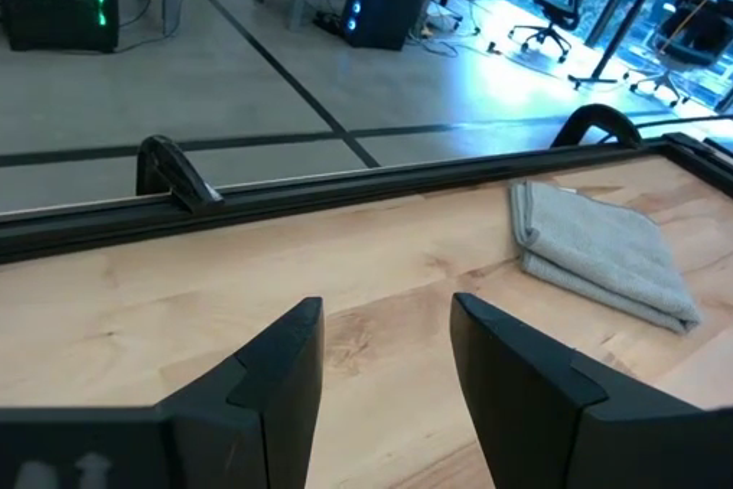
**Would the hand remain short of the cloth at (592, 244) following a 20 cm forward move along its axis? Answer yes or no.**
yes

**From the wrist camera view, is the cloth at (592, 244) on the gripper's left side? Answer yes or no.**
no

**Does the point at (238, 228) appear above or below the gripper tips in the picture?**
above

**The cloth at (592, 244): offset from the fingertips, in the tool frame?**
right: 20.8 cm; down: 9.2 cm; forward: 28.4 cm

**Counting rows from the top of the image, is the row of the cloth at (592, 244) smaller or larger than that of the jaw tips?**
smaller

